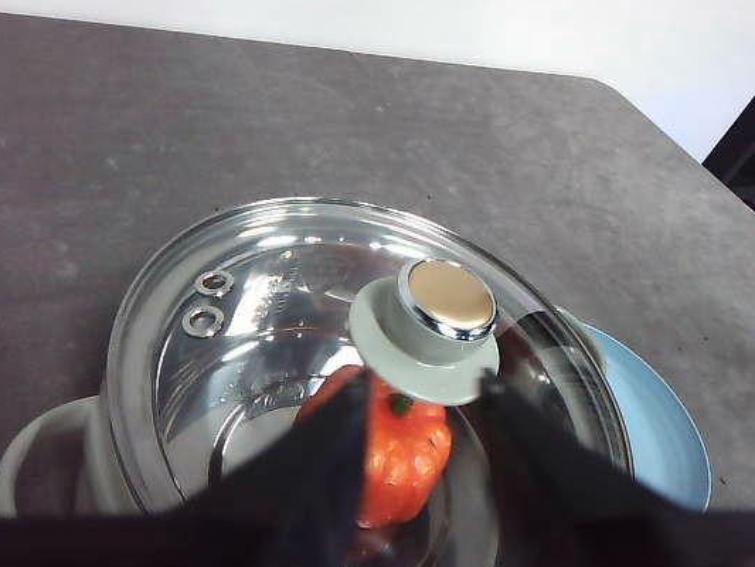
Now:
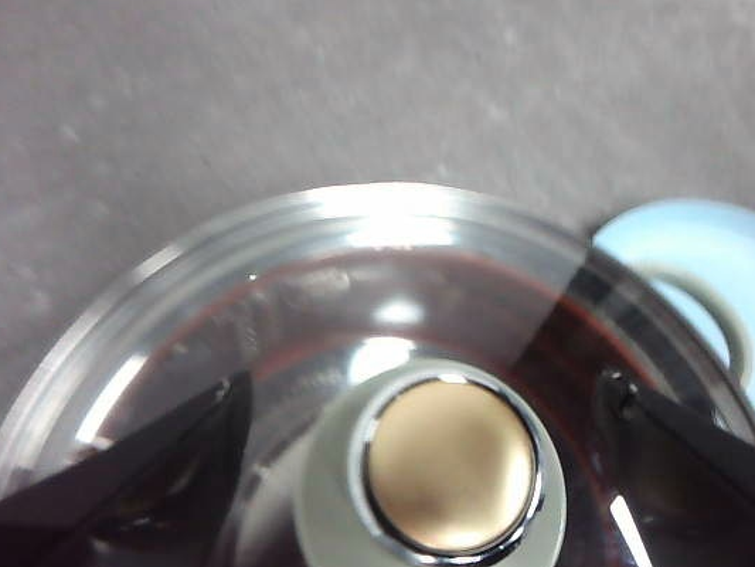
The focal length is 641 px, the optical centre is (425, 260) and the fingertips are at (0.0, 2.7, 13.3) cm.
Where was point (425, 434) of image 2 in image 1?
[439, 279]
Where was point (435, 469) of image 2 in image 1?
[444, 294]
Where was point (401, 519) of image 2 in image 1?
[427, 307]
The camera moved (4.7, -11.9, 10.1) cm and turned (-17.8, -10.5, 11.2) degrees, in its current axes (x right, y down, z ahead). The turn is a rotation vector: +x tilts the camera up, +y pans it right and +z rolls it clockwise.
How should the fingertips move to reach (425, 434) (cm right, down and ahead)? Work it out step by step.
Match in image 1: (439, 279)
Lens distortion: small
Corrected for the turn = (439, 279) rotated by (17.8, 10.5, -11.2) degrees = (545, 58)
Parallax in y = 58 - 434 = -376 px
Pixels from centre = 58 - 260 = -202 px
Depth = (focal length * move down - pixels from centre * move ahead) / parallax = (641 * (-11.9) - (-202) * 10.1) / (-376) = (-7627.9 - (-2040.2)) / (-376) = -5587.7 / (-376) = 14.9 cm
Right of the camera = (x - centre x) * depth / focal length = (425 - 425) * 14.9 / 641 = 0.0 cm
Down from the camera = (y - centre y) * depth / focal length = (434 - 260) * 14.9 / 641 = 4.0 cm
Offset = (right, down, depth) - fingertips = (0.0, 4.0, 14.9) - (0.0, 2.7, 13.3) = (0.0, 1.3, 1.6) cm
Between the fingers? no
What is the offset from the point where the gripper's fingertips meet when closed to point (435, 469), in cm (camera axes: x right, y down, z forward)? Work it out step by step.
Match in image 1: (444, 294)
Lens distortion: small
Corrected for the turn = (444, 294) rotated by (17.8, 10.5, -11.2) degrees = (553, 73)
Parallax in y = 73 - 469 = -396 px
Pixels from centre = 73 - 260 = -187 px
Depth = (focal length * move down - pixels from centre * move ahead) / parallax = (641 * (-11.9) - (-187) * 10.1) / (-396) = (-7627.9 - (-1888.7)) / (-396) = -5739.2 / (-396) = 14.5 cm
Right of the camera = (x - centre x) * depth / focal length = (435 - 425) * 14.5 / 641 = 0.2 cm
Down from the camera = (y - centre y) * depth / focal length = (469 - 260) * 14.5 / 641 = 4.7 cm
Offset = (right, down, depth) - fingertips = (0.2, 4.7, 14.5) - (0.0, 2.7, 13.3) = (0.2, 2.0, 1.2) cm
Between the fingers? no
